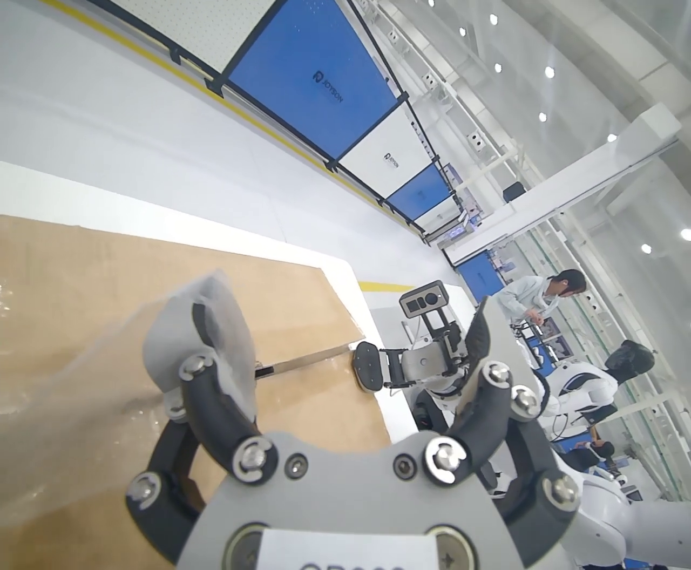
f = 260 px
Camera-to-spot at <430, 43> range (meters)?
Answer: ~5.17 m
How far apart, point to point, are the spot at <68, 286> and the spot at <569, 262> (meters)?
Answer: ~7.33 m
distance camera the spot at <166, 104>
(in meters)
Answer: ~1.37 m
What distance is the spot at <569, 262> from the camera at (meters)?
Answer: ~5.51 m
